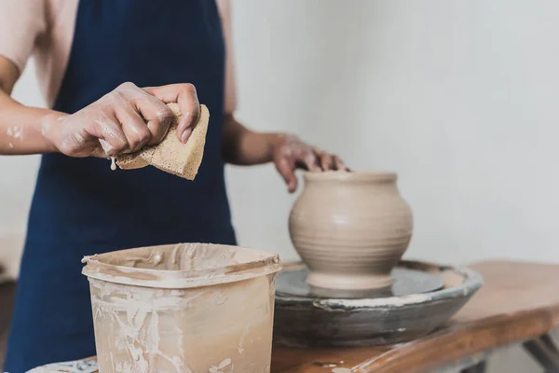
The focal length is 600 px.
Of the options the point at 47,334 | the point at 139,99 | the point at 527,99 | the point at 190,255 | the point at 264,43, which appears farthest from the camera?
the point at 264,43

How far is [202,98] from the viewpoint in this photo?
3.74 feet

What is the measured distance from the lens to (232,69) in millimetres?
1318

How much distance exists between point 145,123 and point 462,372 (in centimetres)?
122

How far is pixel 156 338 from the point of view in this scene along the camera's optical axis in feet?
1.93

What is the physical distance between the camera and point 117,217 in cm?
102

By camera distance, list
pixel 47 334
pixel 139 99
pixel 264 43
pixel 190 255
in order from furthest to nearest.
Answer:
pixel 264 43
pixel 47 334
pixel 190 255
pixel 139 99

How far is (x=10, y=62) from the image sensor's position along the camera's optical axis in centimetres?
87

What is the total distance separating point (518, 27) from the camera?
1.71 meters

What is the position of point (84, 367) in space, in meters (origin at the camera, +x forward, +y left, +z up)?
(0.74, 0.24, -0.23)

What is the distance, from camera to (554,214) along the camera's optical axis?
1689mm

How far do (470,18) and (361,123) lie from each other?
454 millimetres

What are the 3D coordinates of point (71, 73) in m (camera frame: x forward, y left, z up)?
(1.00, 0.35, 0.19)

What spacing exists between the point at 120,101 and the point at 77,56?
1.39 ft

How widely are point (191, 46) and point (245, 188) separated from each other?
3.43ft

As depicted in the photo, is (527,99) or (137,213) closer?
(137,213)

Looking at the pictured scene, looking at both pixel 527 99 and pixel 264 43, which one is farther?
pixel 264 43

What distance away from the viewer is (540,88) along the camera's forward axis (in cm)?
169

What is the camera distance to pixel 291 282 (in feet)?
3.39

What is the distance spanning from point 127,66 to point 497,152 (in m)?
1.16

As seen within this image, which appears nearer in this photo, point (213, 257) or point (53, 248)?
point (213, 257)

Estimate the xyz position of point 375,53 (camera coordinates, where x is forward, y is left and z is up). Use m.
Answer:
(1.90, -0.31, 0.42)

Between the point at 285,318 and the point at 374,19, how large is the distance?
4.23 feet
